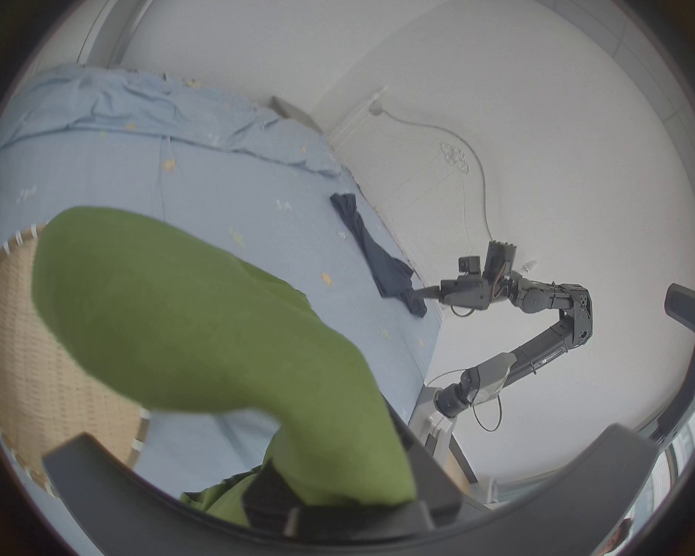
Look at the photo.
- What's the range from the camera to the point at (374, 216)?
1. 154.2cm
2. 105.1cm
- 2
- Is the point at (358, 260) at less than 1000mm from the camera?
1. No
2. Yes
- 2
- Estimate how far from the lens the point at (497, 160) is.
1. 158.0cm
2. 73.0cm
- 2
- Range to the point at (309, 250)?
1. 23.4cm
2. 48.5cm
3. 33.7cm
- 2
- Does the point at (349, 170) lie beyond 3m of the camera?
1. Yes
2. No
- 2
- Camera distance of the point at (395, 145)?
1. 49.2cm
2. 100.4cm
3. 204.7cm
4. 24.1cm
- 2
